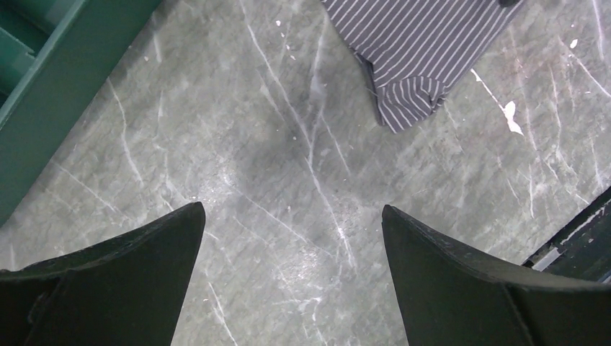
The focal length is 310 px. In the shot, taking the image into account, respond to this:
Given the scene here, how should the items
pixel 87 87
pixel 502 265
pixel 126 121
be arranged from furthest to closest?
pixel 126 121, pixel 87 87, pixel 502 265

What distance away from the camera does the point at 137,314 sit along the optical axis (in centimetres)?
9.2

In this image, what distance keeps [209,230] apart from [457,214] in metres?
0.23

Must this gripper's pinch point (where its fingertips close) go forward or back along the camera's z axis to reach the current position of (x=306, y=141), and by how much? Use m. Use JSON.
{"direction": "forward", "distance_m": 0.122}

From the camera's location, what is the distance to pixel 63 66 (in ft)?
0.62

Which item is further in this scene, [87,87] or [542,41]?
[542,41]

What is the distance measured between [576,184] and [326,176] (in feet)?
0.80

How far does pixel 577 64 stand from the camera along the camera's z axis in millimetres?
279

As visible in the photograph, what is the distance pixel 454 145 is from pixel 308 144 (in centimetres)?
13.3

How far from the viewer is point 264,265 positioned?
0.29 meters

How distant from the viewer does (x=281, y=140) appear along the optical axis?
0.27 m

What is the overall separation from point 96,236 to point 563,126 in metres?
0.43

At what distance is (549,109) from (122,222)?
0.40 metres

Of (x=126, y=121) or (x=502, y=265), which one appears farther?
(x=126, y=121)

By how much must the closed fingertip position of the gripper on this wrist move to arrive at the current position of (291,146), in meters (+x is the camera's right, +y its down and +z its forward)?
(-0.005, -0.042, 0.122)

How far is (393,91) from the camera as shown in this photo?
271 millimetres

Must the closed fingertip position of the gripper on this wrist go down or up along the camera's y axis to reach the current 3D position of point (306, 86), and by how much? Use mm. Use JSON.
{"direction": "up", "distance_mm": 93}

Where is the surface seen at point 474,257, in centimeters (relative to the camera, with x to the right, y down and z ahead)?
(4.7, 2.3, 8.5)

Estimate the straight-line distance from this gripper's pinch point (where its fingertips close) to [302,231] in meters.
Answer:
0.14

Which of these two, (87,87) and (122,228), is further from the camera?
(122,228)

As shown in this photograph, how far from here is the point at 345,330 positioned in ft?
0.99

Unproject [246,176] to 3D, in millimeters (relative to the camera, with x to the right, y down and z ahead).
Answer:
(-51, 2, 272)

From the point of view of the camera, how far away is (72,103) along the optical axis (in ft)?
0.74

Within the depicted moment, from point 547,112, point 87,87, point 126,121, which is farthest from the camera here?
point 547,112

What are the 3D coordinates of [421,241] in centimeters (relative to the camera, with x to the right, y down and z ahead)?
(3.8, 2.1, 10.0)

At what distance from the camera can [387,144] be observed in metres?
0.28
